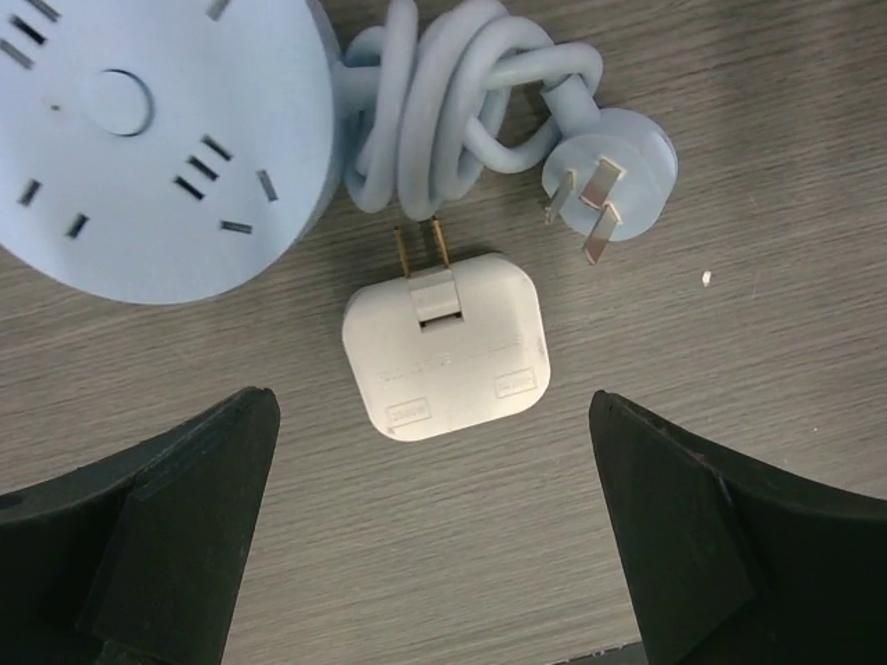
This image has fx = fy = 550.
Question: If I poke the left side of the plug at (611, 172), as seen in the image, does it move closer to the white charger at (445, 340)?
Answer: no

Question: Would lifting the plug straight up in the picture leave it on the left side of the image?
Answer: no

